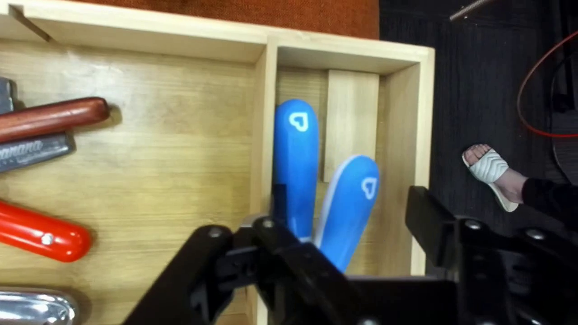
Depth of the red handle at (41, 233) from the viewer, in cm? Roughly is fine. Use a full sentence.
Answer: The range from the camera to the red handle at (41, 233) is 16cm.
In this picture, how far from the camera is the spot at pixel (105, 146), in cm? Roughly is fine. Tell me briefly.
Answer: The spot at pixel (105, 146) sits 18cm from the camera.
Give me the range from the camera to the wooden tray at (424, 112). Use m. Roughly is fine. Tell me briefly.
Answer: The depth of the wooden tray at (424, 112) is 0.17m.
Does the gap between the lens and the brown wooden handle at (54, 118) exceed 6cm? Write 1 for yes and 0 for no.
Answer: 1
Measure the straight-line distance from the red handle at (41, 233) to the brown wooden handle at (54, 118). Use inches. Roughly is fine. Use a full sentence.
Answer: Measured in 3D, the distance from the red handle at (41, 233) to the brown wooden handle at (54, 118) is 2in.
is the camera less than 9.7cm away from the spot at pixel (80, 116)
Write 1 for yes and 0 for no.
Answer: 0
